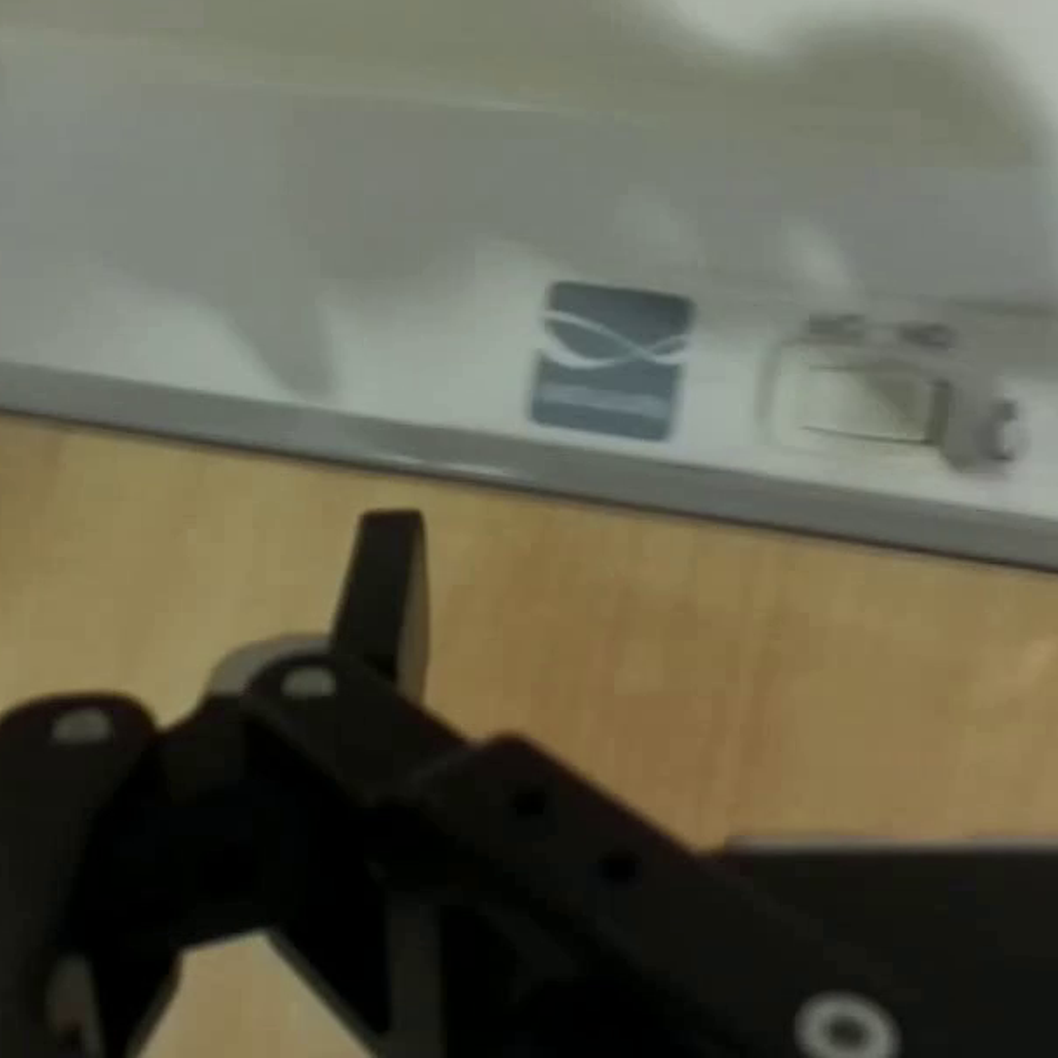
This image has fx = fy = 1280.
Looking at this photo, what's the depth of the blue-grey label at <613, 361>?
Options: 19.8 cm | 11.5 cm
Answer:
19.8 cm
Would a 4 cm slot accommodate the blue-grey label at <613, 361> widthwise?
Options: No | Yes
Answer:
Yes
